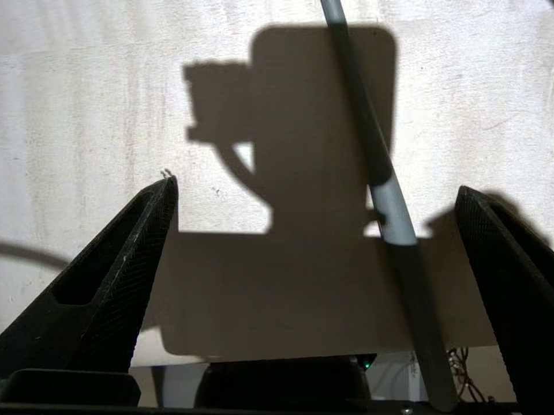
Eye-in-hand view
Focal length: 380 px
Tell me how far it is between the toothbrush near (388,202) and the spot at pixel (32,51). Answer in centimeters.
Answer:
roughly 12.4 centimetres
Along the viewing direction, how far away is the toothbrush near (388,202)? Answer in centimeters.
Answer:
roughly 12.4 centimetres
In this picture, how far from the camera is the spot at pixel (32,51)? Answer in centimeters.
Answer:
roughly 11.9 centimetres
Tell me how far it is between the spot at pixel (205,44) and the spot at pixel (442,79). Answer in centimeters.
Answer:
roughly 7.4 centimetres
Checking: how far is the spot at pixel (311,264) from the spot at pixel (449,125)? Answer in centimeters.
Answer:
roughly 6.5 centimetres
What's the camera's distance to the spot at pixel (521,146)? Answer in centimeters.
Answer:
roughly 11.8 centimetres
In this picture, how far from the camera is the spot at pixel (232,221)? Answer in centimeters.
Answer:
roughly 13.1 centimetres
